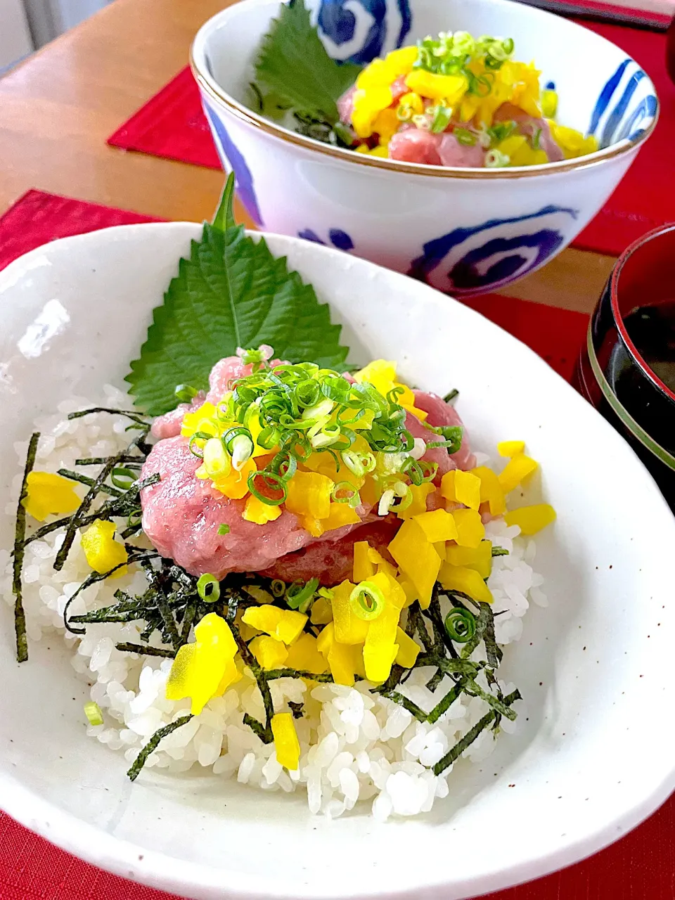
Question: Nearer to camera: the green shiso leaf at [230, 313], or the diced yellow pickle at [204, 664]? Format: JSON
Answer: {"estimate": "diced yellow pickle"}

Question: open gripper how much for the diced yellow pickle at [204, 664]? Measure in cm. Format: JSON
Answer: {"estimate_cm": 1.2}

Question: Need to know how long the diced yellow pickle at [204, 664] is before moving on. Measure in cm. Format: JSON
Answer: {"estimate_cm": 1.7}

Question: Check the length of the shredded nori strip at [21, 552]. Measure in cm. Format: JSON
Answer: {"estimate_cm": 4.3}

